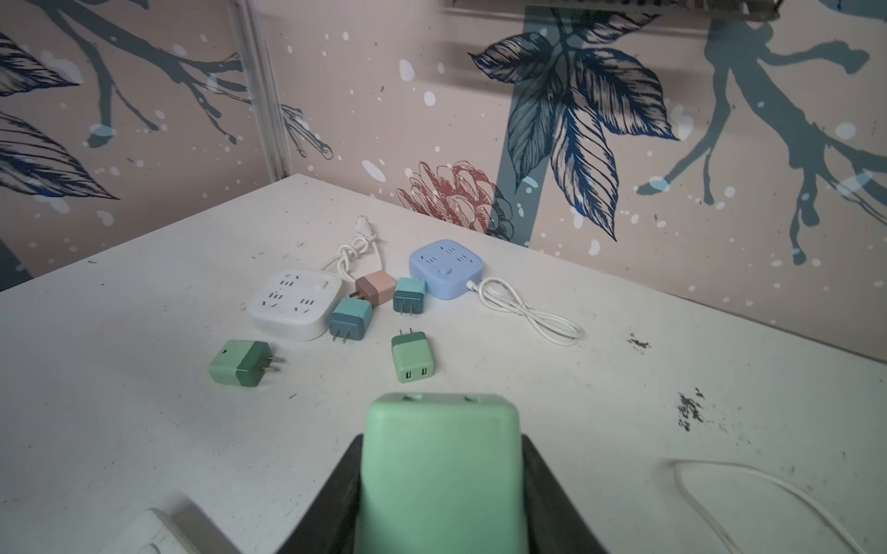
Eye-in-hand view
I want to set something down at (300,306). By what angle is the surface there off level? 0°
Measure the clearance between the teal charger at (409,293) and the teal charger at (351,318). 3.4 centimeters
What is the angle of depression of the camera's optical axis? 38°
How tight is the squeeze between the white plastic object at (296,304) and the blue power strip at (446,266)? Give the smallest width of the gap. 10.6 centimeters
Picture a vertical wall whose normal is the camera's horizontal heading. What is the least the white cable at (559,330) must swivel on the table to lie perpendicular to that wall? 59°
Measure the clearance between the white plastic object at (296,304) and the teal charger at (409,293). 6.8 centimeters
